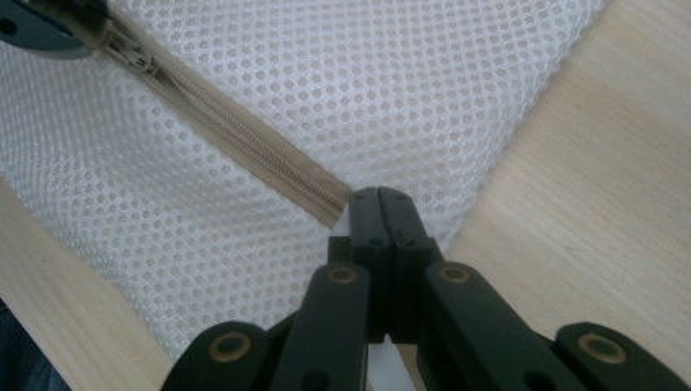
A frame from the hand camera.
So which is further, the zipper tape located at (269,158) or the spot at (28,264)? Tell me briefly. (Use 'skip' if it's out of view.)
The spot at (28,264) is deeper.
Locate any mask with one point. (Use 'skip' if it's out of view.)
skip
